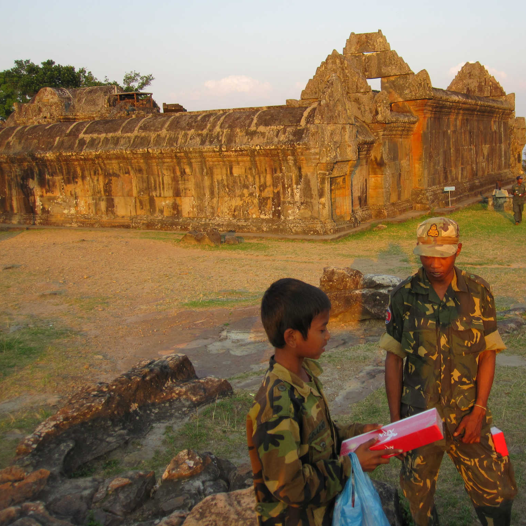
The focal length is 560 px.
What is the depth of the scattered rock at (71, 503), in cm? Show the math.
Edge pixels: (93, 477), (73, 523)
Physical size: about 25.8 cm
Apparent size = sqrt((93 - 73)^2 + (523 - 477)^2) = 50 px
Distance = focal length * physical size / apparent size = 560 * 25.8 / 50 = 289.0 cm
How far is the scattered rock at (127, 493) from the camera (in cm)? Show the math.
Edge pixels: (92, 506), (155, 482)
Physical size: about 34.7 cm
Apparent size = sqrt((155 - 92)^2 + (506 - 482)^2) = 67 px
Distance = focal length * physical size / apparent size = 560 * 34.7 / 67 = 290.0 cm
